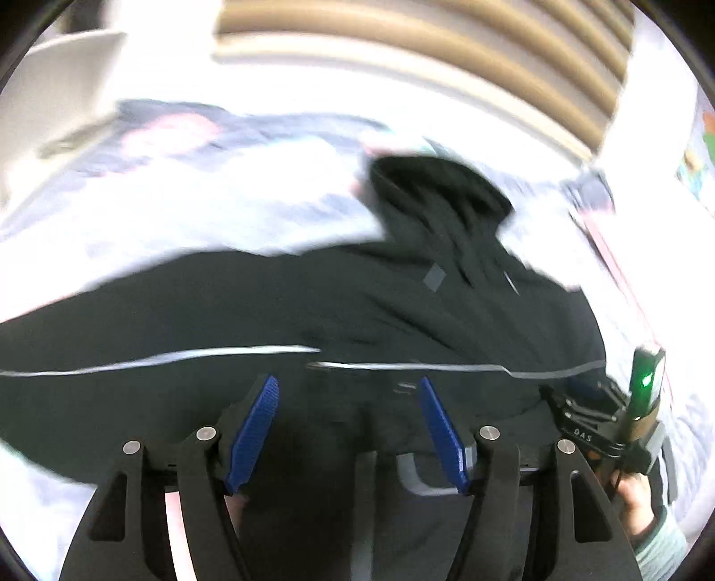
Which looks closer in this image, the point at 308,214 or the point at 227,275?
the point at 227,275

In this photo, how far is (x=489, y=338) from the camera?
27.3 cm

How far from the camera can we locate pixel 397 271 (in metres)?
0.307

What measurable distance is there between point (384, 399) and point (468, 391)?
8.4cm

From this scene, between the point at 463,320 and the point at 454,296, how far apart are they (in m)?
0.033

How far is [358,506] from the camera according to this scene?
0.142 m

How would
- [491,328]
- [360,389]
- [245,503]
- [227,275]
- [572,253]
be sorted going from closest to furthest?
[245,503] < [360,389] < [227,275] < [491,328] < [572,253]

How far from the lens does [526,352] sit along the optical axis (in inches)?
10.57

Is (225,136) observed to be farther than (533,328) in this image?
Yes

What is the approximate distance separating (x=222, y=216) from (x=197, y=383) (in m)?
0.247

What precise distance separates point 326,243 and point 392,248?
7.6 cm

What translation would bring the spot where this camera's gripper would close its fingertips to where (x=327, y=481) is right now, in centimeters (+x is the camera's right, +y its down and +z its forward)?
(-1.5, 7.7, 1.9)

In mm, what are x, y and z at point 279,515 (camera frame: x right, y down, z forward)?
(-43, 126, 127)

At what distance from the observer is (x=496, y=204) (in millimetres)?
427

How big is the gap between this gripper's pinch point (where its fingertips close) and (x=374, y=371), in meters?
0.090

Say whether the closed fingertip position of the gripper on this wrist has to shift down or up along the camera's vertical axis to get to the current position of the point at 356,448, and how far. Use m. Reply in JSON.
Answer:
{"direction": "down", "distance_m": 0.062}

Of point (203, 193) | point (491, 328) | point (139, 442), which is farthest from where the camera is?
point (203, 193)

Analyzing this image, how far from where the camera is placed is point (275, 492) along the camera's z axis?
0.137 m

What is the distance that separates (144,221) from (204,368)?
0.902 ft

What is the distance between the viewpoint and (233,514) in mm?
120

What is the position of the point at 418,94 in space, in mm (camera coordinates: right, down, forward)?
(193, -609, 613)

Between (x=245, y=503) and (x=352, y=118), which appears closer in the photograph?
(x=245, y=503)

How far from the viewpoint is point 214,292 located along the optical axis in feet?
0.723

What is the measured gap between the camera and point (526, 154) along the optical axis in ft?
2.379

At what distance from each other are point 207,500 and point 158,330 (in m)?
0.180

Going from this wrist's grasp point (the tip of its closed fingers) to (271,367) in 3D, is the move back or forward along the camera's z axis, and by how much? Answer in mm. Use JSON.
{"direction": "forward", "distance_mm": 59}

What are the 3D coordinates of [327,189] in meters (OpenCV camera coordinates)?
(-0.039, -0.187, 0.420)
